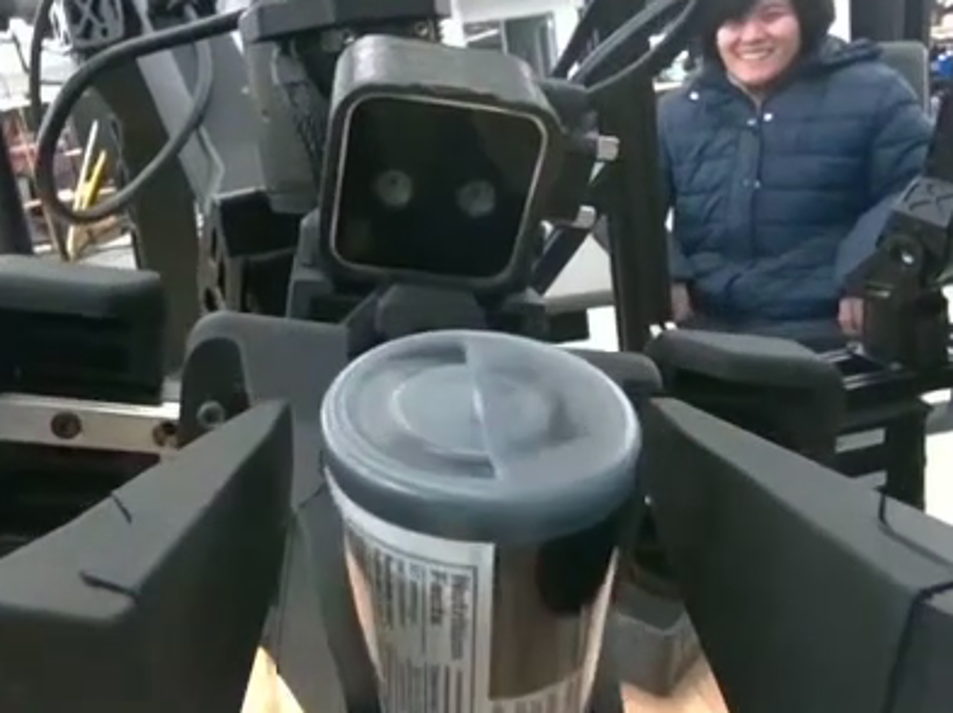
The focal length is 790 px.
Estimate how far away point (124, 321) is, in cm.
15.9
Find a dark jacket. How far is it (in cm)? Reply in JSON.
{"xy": [789, 170], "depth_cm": 128.9}
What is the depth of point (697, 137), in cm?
137.9
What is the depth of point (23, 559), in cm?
6.3
